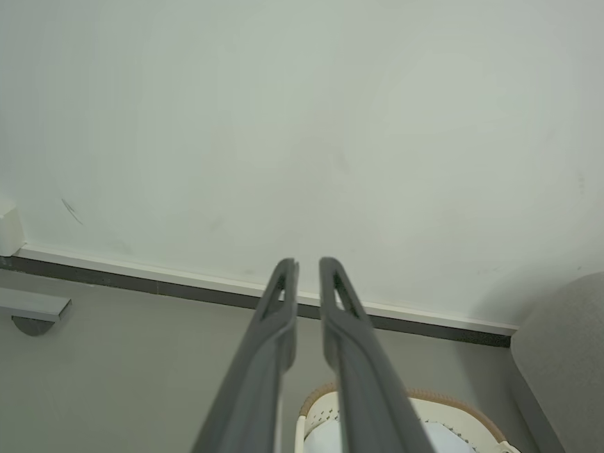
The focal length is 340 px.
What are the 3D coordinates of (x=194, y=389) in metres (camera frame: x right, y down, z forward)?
(-0.189, 0.287, 0.579)

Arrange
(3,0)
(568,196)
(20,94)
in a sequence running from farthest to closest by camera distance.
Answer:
(568,196)
(20,94)
(3,0)

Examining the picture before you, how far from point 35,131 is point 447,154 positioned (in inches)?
27.64

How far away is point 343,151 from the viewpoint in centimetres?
58.3

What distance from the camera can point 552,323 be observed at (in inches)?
23.14

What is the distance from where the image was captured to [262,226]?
65.9 cm

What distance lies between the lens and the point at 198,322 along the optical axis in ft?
2.307

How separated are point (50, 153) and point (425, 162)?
65.1 centimetres

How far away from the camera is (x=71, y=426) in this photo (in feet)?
1.583

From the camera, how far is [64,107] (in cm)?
54.3

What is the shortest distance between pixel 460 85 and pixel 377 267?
36.8cm

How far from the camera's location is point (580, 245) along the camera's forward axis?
686 millimetres

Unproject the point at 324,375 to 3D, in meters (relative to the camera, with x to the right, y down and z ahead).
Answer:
(0.044, 0.288, 0.640)

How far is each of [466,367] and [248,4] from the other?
822 mm

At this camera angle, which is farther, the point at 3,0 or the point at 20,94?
the point at 20,94

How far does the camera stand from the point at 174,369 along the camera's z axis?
60.1 centimetres

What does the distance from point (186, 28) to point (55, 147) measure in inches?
12.24

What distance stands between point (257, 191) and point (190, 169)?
0.405 ft

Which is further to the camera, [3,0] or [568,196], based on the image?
[568,196]

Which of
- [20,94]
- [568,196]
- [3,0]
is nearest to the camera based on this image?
[3,0]

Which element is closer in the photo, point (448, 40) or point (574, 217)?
point (448, 40)

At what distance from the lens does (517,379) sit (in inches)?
25.55

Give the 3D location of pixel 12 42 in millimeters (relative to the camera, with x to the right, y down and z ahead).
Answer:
(-433, -277, 493)
